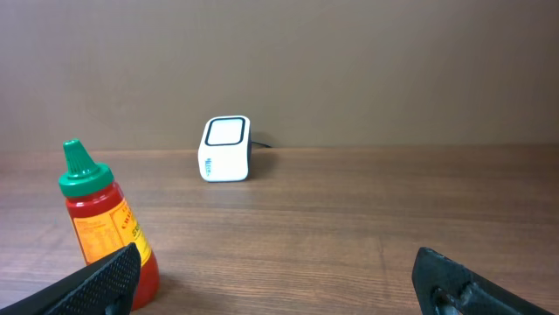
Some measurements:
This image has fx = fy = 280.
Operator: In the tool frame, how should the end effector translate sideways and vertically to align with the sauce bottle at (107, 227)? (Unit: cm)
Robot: 15.9 cm to the left, 9.9 cm down
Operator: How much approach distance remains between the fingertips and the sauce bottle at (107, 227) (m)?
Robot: 0.138 m
